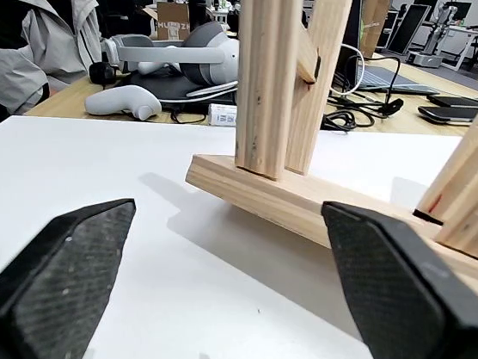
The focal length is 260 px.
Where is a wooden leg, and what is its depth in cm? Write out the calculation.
Position in the image: (275, 12)
Edge pixels: (239, 79), (293, 83)
Size in the image = √((293 - 239)² + (83 - 79)²) = 54 px
Physical size ≈ 3.3 cm
Depth = focal length × physical size / size in the image = 260 × 3.3 / 54 = 15.9 cm
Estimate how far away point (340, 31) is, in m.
0.219
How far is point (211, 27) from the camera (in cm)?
50.6
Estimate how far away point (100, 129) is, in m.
0.401
